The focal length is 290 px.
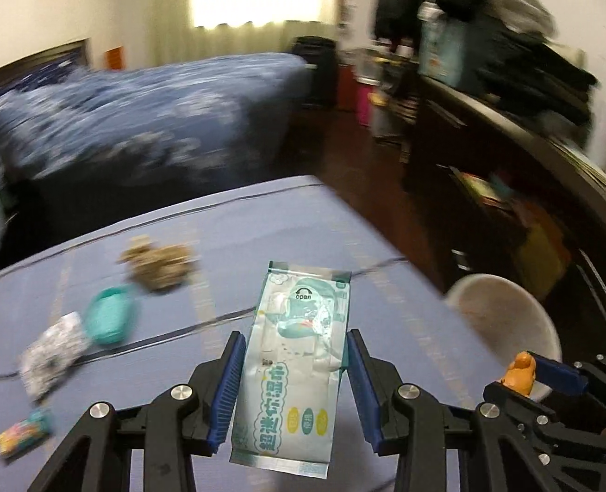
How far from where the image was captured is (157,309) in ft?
0.70

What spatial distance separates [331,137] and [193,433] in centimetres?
211.8

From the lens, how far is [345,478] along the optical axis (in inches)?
5.00

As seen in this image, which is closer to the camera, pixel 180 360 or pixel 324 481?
pixel 324 481

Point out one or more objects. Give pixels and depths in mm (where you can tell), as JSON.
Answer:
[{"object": "pale green wet-wipe packet", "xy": [298, 364], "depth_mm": 109}, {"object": "small colourful wrapper", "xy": [22, 433]}, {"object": "teal oval dish", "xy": [110, 320], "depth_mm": 188}, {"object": "silvery blister sheet", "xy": [53, 359]}, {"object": "dark blue quilt", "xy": [136, 119], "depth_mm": 448}, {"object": "blue striped tablecloth", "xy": [215, 244], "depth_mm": 279}]

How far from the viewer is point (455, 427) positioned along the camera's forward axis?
0.06m

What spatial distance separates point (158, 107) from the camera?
0.49 meters

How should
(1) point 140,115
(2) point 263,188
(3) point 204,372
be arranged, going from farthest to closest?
(1) point 140,115, (2) point 263,188, (3) point 204,372

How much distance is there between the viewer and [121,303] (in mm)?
202

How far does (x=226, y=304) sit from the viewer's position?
8.81 inches

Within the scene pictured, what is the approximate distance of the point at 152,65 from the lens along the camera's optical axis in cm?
241.0

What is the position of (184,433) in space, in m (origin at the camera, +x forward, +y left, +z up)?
(0.058, 0.031, -0.049)

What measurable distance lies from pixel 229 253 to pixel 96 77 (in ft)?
7.66

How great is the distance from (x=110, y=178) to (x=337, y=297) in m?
0.51

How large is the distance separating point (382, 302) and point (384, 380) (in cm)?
16.1

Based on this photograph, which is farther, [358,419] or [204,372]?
[358,419]

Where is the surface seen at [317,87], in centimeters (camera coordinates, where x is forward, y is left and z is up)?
(233.0, -14.3, 147.5)

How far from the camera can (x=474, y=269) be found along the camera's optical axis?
0.69 metres
